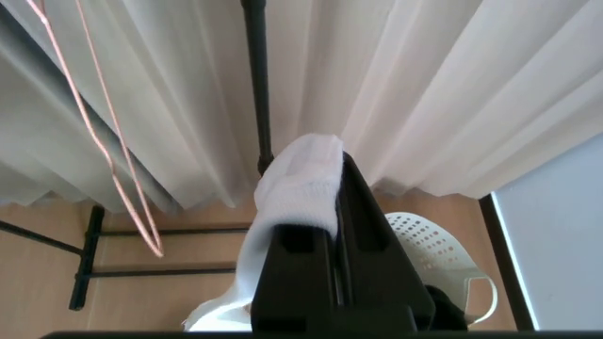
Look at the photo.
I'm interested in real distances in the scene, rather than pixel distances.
- Distance (the spot at (x=546, y=289), the spot at (x=467, y=270)): 386 millimetres
- range to the spot at (x=420, y=250): 1212 millimetres
- depth order the spot at (x=221, y=241) vs the spot at (x=560, y=130) - farther: The spot at (x=221, y=241)
- nearest pick (the spot at (x=491, y=67), the spot at (x=467, y=270)): The spot at (x=491, y=67)
